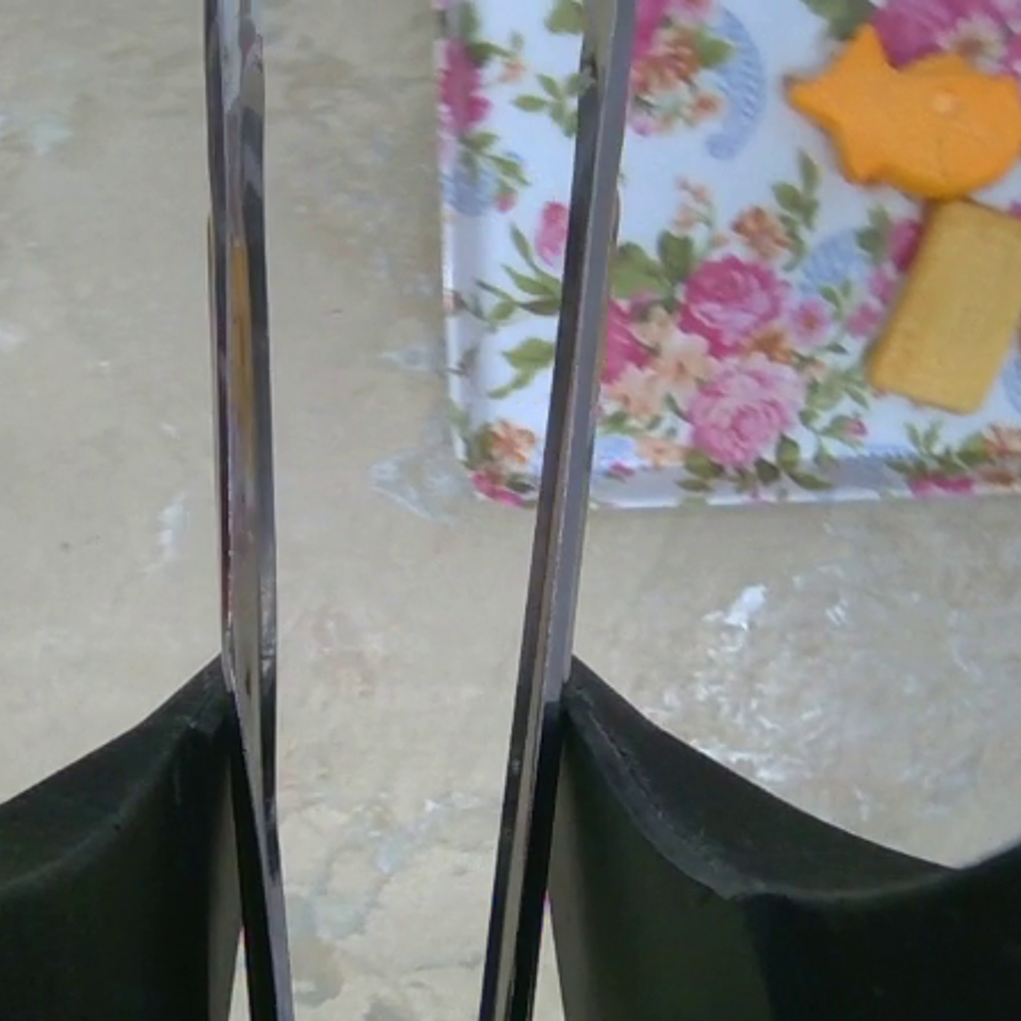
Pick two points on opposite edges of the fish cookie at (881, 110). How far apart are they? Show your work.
Real size ≈ 6.2 cm
Endpoints: (798, 82), (1018, 157)
Size in pixels = sqrt((1018 - 798)^2 + (157 - 82)^2) = 232 px
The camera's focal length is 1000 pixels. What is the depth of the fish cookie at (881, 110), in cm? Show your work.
Depth = focal length * real size / size in pixels = 1000 * 6.2 / 232 = 26.7 cm
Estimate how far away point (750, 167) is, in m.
0.285
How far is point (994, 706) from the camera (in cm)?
32.6
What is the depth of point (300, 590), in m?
0.324
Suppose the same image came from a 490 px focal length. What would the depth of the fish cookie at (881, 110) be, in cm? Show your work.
Depth = focal length * real size / size in pixels = 490 * 6.2 / 232 = 13.1 cm
